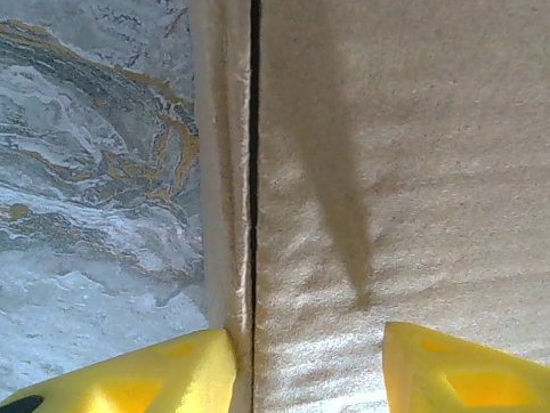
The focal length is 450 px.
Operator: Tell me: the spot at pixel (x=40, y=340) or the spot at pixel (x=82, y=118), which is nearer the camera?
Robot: the spot at pixel (x=82, y=118)
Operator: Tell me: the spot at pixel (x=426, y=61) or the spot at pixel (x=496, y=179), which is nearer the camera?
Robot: the spot at pixel (x=426, y=61)
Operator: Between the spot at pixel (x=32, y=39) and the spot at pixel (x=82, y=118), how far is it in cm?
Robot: 2.1 cm
